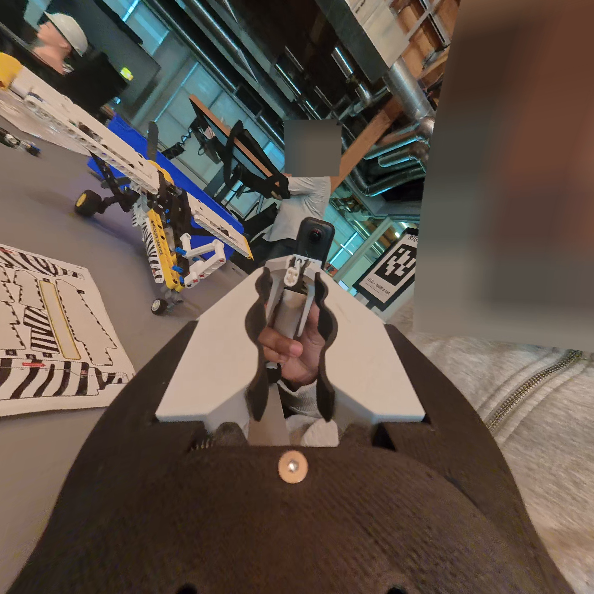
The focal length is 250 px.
Prompt: How far does point (567,511) lie from the point of view of this shot?
Response: 14.0 cm

Prompt: Estimate the distance from the camera to point (90,97).
Response: 180.2 cm

Prompt: distance from camera to point (493,591)?
Response: 3.7 cm

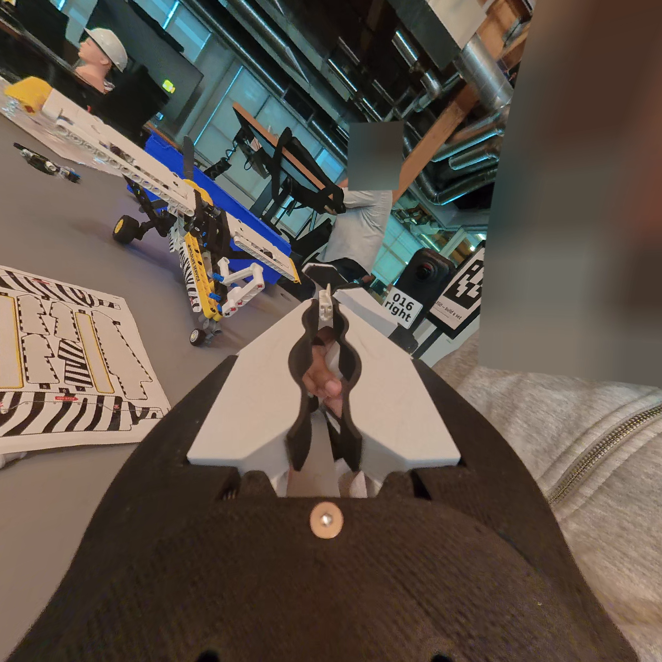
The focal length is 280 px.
Prompt: How far does point (3,325) lie from the point of view of this shot?
Response: 14.1 cm

Prompt: Estimate the distance from the camera to point (166,623).
Response: 3.9 cm

Prompt: distance from camera to point (460,61)?
Response: 213.1 cm

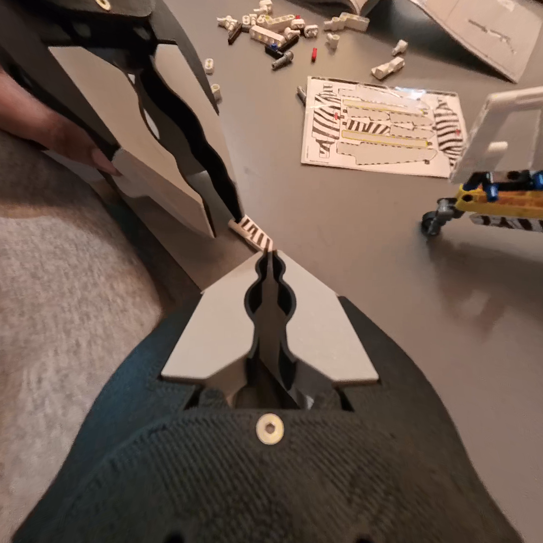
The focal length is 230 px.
Prompt: How far does point (81,213) lie from the point of view of this shot?
Response: 15.4 cm

Prompt: Estimate the distance from the camera to point (423,312).
Response: 15.0 cm

Prompt: distance from camera to point (435,175)?
Response: 18.6 cm

